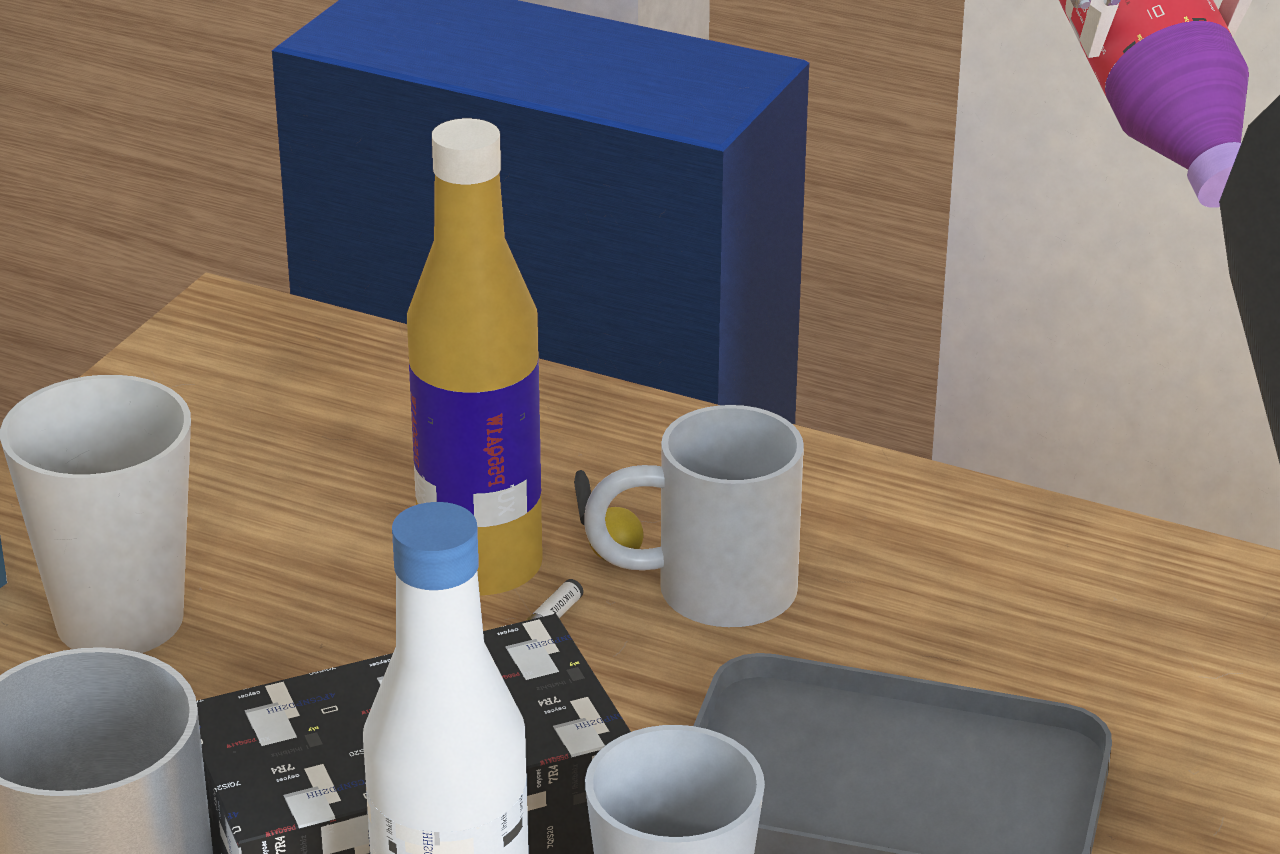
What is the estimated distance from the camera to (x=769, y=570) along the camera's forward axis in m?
1.313

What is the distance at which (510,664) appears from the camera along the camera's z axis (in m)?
1.199

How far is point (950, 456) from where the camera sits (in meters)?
2.831

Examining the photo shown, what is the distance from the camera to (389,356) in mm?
1525

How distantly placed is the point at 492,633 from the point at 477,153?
20.9 cm

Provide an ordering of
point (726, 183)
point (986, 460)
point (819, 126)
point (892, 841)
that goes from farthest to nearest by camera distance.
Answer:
point (819, 126)
point (986, 460)
point (726, 183)
point (892, 841)

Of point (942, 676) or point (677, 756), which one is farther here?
point (942, 676)

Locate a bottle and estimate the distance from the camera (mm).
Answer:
(443, 706), 1013 mm

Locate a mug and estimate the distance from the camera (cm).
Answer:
[717, 522], 129.2 cm

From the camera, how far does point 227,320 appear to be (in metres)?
1.556

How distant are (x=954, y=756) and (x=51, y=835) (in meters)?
0.402

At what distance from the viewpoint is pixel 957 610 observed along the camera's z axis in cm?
133.6

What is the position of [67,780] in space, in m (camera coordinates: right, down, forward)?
(-0.235, 0.145, 1.158)

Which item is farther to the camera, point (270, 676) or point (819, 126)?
point (819, 126)

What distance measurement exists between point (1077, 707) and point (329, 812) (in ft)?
1.132

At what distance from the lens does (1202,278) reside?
260.3 centimetres

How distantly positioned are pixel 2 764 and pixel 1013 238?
1687 millimetres

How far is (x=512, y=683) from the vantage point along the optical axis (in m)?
1.189

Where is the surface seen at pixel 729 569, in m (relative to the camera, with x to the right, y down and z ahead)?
(0.041, 0.066, 1.306)
